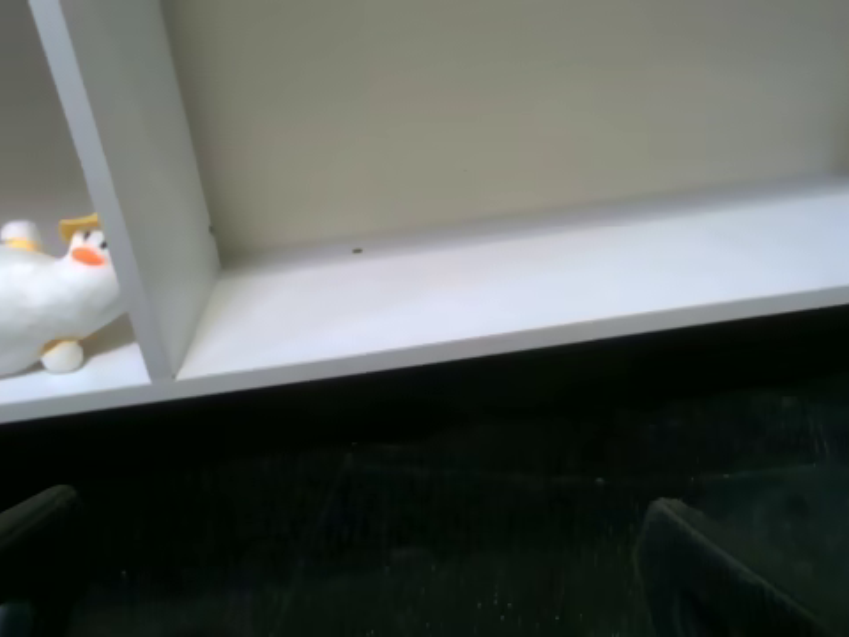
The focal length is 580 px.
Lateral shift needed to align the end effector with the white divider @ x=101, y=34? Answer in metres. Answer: left 0.132 metres
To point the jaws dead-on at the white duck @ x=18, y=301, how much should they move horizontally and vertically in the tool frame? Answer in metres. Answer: left 0.192 metres, down 0.064 metres
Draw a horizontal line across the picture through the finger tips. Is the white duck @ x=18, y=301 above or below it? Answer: above
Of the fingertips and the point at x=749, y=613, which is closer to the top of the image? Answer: the fingertips
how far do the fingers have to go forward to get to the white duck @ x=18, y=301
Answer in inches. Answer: 8.1 inches
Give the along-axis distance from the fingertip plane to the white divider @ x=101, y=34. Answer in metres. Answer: 0.238 metres
